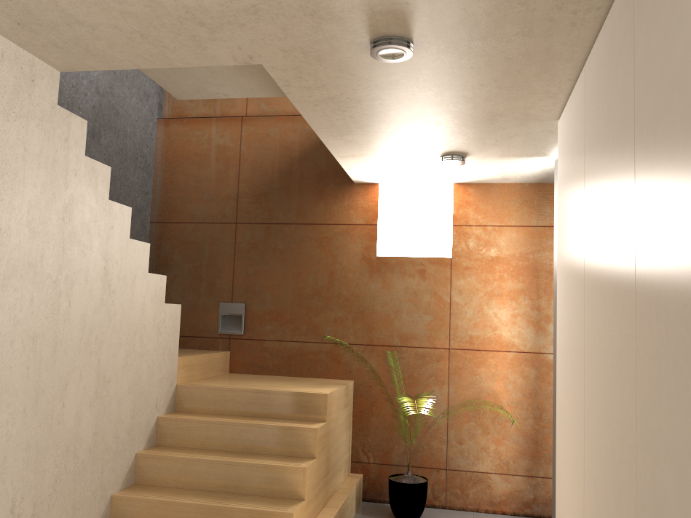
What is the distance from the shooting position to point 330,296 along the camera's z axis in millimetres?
5256

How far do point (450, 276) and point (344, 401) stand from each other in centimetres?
129

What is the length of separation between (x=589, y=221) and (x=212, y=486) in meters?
2.56

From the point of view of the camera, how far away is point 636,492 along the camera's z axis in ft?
5.86

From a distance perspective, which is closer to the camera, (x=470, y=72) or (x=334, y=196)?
(x=470, y=72)

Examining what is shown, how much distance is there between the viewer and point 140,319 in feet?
12.7

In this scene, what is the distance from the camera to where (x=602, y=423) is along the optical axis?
224cm

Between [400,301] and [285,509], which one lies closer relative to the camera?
[285,509]

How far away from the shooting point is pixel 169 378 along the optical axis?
426 cm

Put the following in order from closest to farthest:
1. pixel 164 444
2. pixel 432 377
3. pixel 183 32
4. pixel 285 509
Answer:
pixel 183 32 < pixel 285 509 < pixel 164 444 < pixel 432 377

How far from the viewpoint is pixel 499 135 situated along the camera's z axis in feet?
12.6

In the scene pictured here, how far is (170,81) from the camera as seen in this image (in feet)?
13.0

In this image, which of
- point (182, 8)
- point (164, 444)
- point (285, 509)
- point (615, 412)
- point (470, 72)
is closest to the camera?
point (615, 412)

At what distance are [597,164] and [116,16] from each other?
1900mm

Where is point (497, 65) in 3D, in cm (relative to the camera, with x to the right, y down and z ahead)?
(66, -84, 279)

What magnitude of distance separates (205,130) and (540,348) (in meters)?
3.31

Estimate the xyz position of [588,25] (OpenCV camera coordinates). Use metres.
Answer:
(0.90, -0.86, 2.39)

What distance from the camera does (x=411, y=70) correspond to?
9.47 feet

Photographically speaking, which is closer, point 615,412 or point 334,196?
point 615,412

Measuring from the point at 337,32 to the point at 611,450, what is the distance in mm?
1798

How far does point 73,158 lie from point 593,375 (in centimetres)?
256

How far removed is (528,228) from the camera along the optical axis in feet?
16.5

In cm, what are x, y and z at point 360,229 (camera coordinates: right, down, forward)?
(12, -24, 527)
